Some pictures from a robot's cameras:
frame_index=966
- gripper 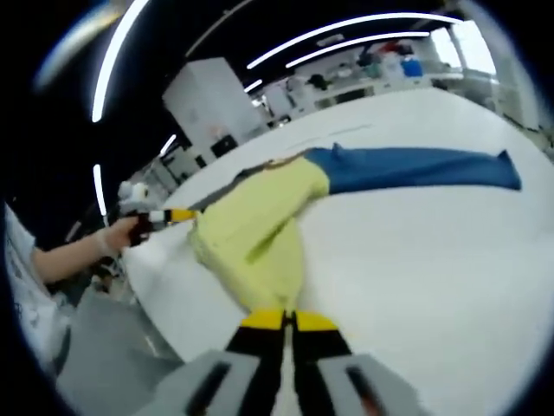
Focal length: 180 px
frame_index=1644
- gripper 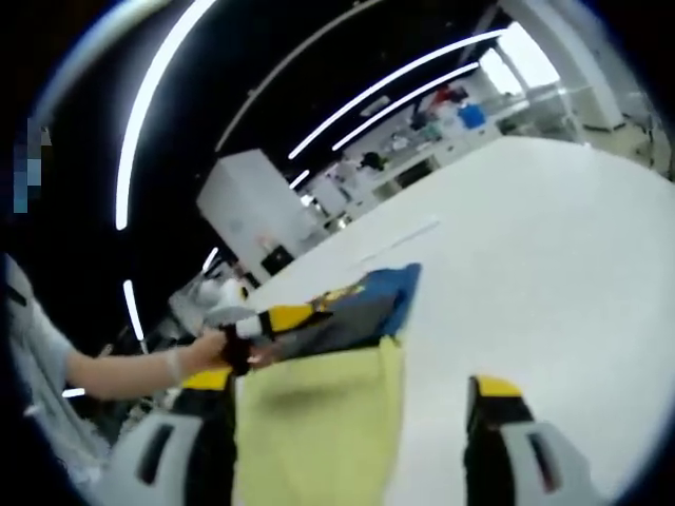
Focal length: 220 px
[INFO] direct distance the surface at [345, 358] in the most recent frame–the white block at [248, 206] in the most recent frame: 119.8 inches
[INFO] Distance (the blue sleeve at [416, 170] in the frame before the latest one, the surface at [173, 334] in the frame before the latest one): 15.9 inches
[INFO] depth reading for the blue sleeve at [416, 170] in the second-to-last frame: 7.3 inches
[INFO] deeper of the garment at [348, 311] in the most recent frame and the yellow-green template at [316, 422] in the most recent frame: the garment
